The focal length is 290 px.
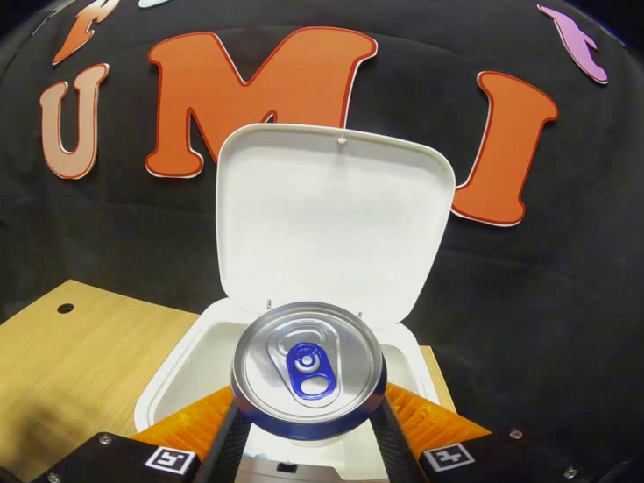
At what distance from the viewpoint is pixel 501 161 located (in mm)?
343

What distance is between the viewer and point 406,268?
21.7cm

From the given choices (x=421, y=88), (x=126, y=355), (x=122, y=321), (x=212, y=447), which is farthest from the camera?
(x=122, y=321)

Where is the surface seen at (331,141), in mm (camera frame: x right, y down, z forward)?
(7, -78, 182)

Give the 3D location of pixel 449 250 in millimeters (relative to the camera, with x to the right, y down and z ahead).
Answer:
(207, 13, 424)

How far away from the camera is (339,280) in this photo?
0.23m

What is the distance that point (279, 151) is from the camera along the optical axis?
18.7 centimetres

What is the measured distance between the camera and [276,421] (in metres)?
0.08

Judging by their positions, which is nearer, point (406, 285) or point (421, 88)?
point (406, 285)

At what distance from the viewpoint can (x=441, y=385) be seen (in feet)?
1.48

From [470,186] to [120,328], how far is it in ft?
2.38

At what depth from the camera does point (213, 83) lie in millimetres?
317

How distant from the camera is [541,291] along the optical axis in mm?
434

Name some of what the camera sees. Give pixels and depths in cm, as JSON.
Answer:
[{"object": "open bin", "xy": [181, 380], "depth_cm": 15.0}]

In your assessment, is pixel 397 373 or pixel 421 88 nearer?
pixel 397 373

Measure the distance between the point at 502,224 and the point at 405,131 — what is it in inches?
9.04

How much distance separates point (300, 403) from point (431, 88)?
407 millimetres

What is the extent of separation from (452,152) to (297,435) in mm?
400
